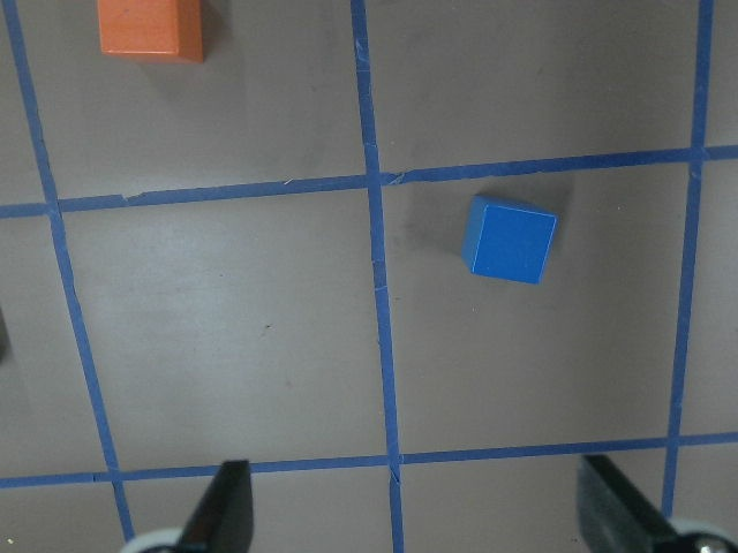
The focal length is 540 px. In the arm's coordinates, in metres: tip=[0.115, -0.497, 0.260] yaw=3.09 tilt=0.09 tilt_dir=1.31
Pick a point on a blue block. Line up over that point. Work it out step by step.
Blue block: pixel (509, 239)
Where the gripper would land: (393, 283)
Gap right in the image ≈ 0.077 m
Gap up in the image ≈ 0.040 m
Image right, in the arm's axes = (cos(yaw), sin(yaw)) = (cos(3.09), sin(3.09)) = (-0.999, 0.052)
Image up, in the arm's axes = (-sin(yaw), cos(yaw)) = (-0.052, -0.999)
Move = gap right × image right + gap up × image up = 0.077 × (-0.999, 0.052) + 0.040 × (-0.052, -0.999) = (-0.079, -0.036) m
Goal = tip + move = (0.115, -0.497) + (-0.079, -0.036) = (0.036, -0.533) m
Length of the move = √((-0.079)² + (-0.036)²) = 0.087 m
Lined up to begin with (within 0.02 m)? 0.087 ≥ 0.02, so no
